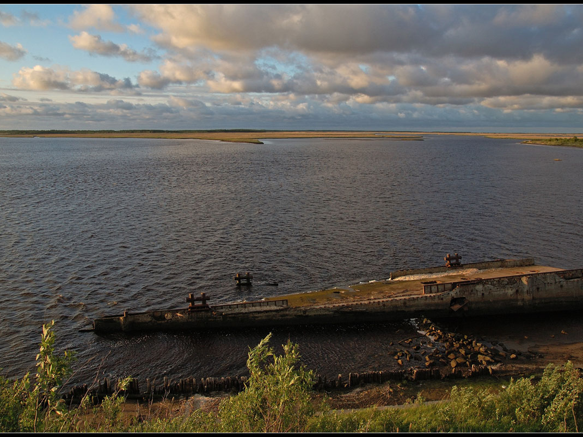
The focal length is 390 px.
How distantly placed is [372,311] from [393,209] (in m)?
36.9

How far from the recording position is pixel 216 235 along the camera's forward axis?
161ft

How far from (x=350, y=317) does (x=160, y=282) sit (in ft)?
57.1

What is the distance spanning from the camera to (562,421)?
45.9 ft

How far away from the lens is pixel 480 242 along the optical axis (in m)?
46.3

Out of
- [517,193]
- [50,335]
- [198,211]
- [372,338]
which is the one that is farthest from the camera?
[517,193]

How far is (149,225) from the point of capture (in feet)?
175

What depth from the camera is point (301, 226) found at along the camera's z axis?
53326 mm

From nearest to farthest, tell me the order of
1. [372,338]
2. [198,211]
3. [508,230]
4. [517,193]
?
[372,338] < [508,230] < [198,211] < [517,193]

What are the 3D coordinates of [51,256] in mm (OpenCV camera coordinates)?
(-25322, 3983, 41428)

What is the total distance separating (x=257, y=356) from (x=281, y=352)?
1372 cm

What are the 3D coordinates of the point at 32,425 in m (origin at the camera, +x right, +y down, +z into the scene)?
(-7.79, 6.25, 11.80)

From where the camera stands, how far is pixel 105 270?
37963 millimetres

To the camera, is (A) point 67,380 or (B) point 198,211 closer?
(A) point 67,380

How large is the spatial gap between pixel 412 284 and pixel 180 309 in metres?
18.6

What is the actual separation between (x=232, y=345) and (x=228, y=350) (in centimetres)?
69

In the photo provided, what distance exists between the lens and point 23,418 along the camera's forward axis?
1151 cm

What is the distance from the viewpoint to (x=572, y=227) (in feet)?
170

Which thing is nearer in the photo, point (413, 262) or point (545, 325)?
point (545, 325)

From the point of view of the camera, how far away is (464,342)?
26039 mm

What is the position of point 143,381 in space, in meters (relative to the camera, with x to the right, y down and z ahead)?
(-8.42, 9.30, 22.42)

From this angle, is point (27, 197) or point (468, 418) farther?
point (27, 197)

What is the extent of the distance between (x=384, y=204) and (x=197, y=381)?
2007 inches
